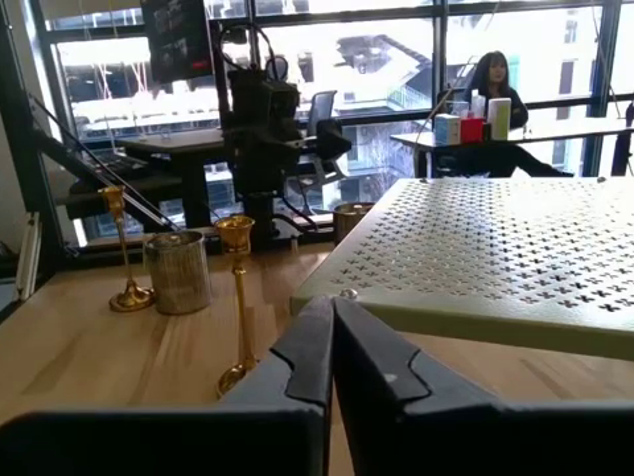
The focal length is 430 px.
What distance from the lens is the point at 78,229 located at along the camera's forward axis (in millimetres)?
989

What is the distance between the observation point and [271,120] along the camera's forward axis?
60.3 cm

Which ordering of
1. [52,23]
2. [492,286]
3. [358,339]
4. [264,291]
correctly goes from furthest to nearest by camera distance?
1. [52,23]
2. [264,291]
3. [492,286]
4. [358,339]

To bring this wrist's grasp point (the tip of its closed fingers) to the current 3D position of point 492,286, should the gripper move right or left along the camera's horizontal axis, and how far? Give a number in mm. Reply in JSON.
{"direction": "right", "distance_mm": 86}

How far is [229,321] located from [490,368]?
293 millimetres

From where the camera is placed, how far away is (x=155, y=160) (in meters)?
1.26

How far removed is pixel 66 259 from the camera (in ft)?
2.36

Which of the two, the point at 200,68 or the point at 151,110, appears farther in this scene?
the point at 151,110

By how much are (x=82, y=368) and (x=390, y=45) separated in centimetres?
348.8

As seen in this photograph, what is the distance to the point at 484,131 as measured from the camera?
244.6 centimetres

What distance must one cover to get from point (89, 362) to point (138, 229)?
14.68 inches

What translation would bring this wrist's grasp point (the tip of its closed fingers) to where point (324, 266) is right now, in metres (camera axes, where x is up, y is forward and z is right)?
(0.001, 0.157, -0.001)

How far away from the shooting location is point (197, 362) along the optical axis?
44.0 centimetres

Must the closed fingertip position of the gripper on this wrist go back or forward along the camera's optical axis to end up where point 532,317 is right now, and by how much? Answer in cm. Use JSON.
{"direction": "forward", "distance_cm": 8.5}

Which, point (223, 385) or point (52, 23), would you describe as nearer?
point (223, 385)

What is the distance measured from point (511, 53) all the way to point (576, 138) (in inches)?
56.09

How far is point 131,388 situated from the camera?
0.40 meters

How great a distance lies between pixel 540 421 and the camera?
0.04 metres

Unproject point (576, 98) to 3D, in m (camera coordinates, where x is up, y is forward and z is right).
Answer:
(1.164, 3.662, 2.162)

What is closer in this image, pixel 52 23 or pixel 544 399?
pixel 544 399

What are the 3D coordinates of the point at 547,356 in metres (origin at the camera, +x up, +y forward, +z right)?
(-0.114, 0.421, 0.221)

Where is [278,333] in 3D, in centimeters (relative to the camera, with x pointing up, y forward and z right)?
(-10.9, 48.8, -4.5)

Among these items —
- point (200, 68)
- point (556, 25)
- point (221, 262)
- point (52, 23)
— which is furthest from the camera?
point (556, 25)

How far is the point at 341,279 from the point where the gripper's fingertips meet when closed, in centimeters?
13.8

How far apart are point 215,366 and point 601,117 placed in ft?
14.04

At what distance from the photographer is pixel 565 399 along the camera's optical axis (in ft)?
1.19

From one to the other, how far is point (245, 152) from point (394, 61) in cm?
323.0
